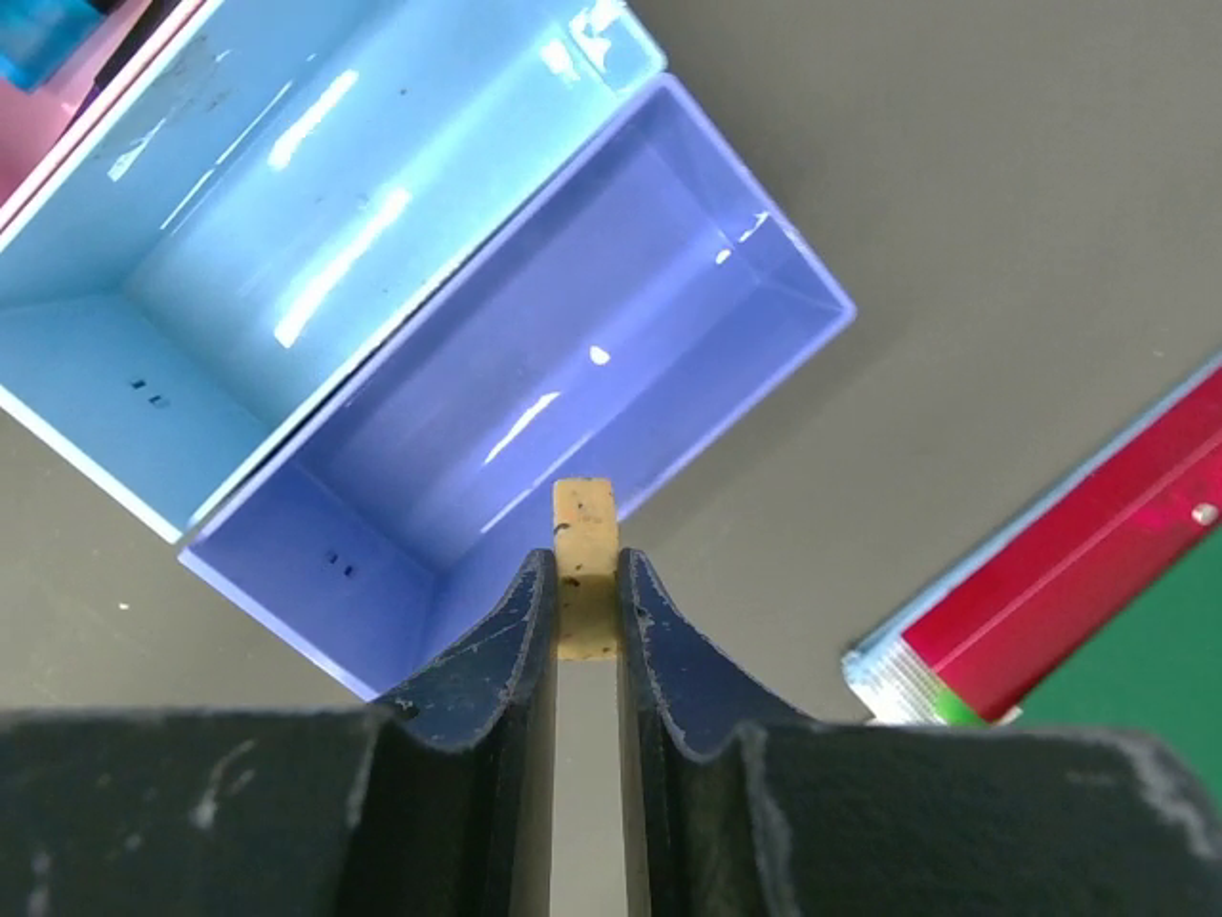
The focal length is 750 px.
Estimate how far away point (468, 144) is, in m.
0.228
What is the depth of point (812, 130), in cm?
23.7
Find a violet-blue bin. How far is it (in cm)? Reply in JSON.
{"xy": [575, 362], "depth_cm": 25.1}
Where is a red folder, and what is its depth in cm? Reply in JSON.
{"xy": [1089, 572], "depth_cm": 27.5}
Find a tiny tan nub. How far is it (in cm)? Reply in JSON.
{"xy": [585, 514], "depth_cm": 15.7}
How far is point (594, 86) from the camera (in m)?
0.224
